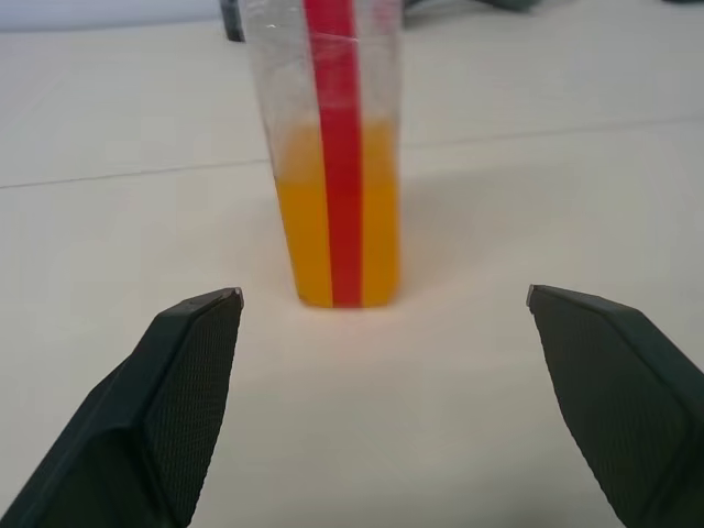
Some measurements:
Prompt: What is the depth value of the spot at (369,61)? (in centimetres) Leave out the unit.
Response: 13.2

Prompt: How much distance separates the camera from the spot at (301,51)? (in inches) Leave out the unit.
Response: 5.1

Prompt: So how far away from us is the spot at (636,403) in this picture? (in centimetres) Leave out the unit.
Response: 6.6

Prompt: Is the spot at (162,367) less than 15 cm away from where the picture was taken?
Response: yes

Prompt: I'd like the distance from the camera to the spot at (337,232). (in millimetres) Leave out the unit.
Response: 160

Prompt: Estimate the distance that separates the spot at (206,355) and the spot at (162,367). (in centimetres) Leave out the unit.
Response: 1.4

